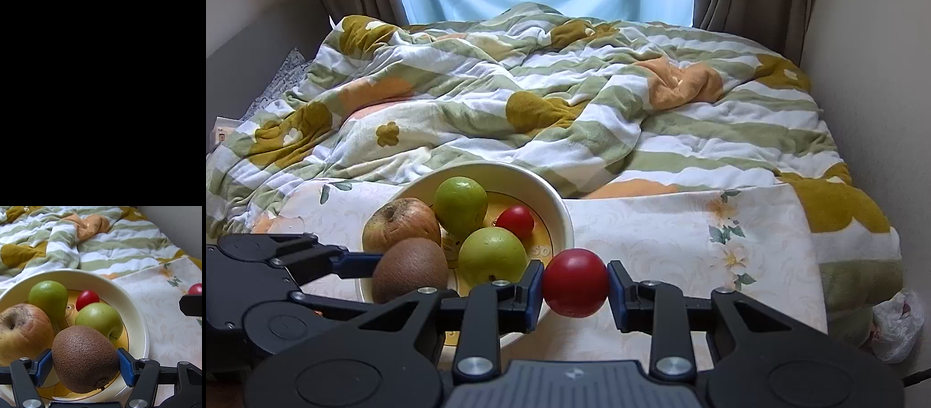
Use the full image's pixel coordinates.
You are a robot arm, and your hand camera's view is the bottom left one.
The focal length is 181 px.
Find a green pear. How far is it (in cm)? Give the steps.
Location: (50, 297)
Edge pixels: (37, 283), (65, 317)
Size in the image = √((65 - 37)² + (317 - 283)²) = 44 px
True size ≈ 5.4 cm
Distance = focal length × true size / size in the image = 181 × 5.4 / 44 = 22.2 cm
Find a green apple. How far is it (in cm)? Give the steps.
Location: (99, 319)
Edge pixels: (81, 309), (123, 329)
Size in the image = √((123 - 81)² + (329 - 309)²) = 47 px
True size ≈ 5.3 cm
Distance = focal length × true size / size in the image = 181 × 5.3 / 47 = 20.4 cm
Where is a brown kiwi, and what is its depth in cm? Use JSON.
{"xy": [85, 357], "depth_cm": 11.8}
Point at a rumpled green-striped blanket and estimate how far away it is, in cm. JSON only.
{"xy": [37, 239], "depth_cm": 67.2}
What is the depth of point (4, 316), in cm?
17.2
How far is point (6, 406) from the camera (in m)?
0.056
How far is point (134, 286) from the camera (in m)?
0.309
